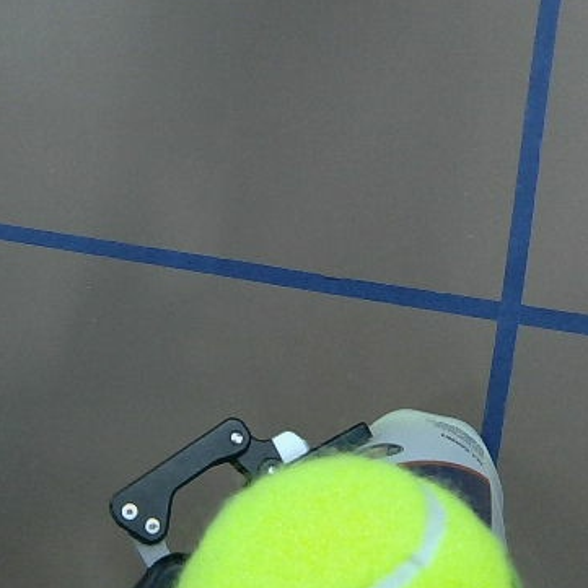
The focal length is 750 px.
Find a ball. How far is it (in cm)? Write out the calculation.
Position in the image: (344, 554)
Edge pixels: (191, 555), (507, 555)
Size in the image = 507 - 191 = 316 px
Physical size ≈ 5.5 cm
Distance = focal length · physical size / size in the image = 750 · 5.5 / 316 = 13.1 cm
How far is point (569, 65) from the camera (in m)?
0.384
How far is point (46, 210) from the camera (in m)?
0.467
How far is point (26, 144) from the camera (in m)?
0.474
